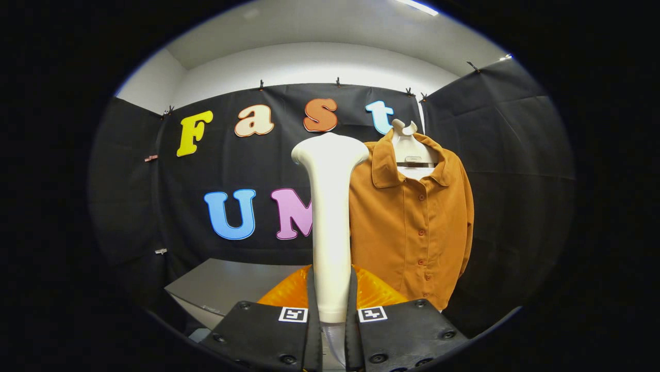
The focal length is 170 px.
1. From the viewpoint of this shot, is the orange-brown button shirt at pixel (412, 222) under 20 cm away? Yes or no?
no
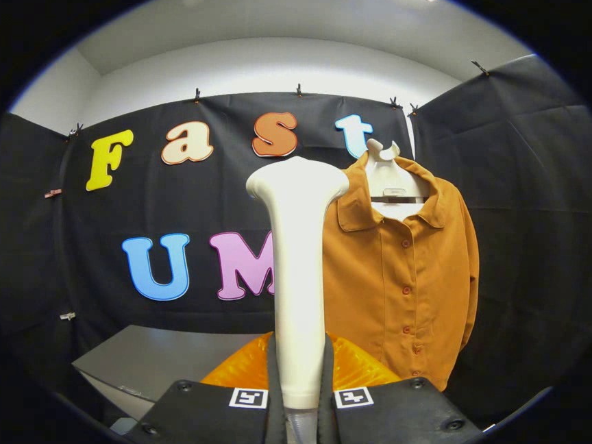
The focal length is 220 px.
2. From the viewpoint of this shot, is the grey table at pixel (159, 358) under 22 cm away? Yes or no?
no
